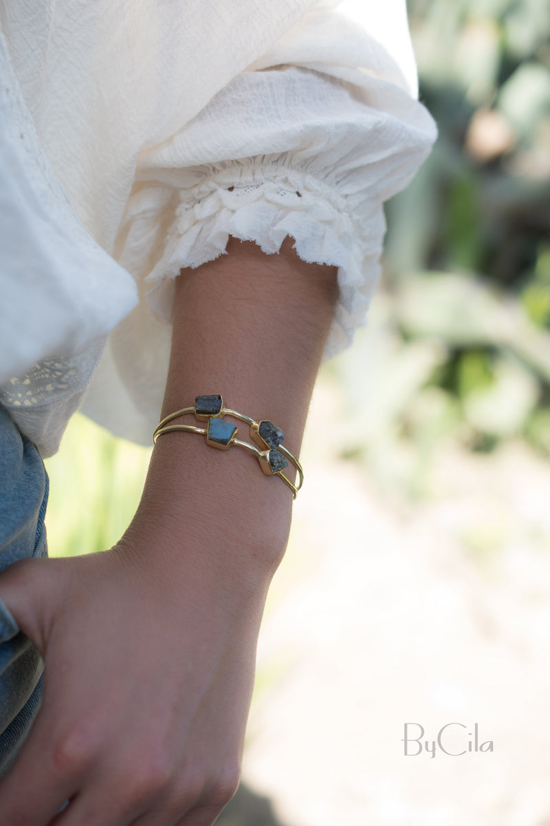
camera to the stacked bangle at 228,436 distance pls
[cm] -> 39.0
